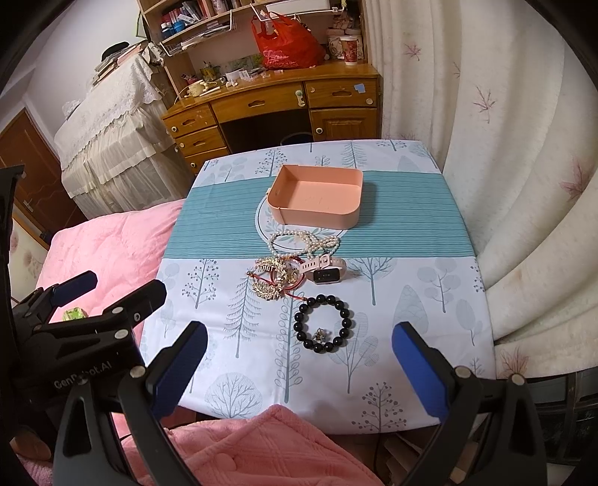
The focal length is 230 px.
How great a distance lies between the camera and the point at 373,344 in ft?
1.008

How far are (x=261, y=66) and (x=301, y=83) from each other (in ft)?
1.639

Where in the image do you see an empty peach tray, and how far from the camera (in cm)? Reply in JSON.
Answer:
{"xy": [318, 202], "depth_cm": 45.9}

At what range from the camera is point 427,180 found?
0.446 metres

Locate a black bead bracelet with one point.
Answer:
(323,323)

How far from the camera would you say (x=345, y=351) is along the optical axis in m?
0.310

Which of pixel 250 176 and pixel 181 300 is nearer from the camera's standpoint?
pixel 181 300

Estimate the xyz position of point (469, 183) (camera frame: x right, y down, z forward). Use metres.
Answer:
(0.337, -0.146, 0.344)

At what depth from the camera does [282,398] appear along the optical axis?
0.948ft

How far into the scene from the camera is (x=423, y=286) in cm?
33.4

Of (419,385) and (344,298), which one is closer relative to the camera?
(419,385)

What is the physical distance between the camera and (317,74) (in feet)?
2.605

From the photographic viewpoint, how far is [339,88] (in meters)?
0.823

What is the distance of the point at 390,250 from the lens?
1.240 ft

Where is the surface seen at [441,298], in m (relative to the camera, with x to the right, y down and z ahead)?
(0.231, 0.067, 0.317)

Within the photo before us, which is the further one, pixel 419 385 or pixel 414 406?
pixel 414 406

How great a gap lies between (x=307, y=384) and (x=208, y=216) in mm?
415

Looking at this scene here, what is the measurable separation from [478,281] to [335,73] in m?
0.995

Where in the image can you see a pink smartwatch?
[324,268]

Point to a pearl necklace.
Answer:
(305, 241)

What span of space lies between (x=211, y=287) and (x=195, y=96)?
3.944 feet
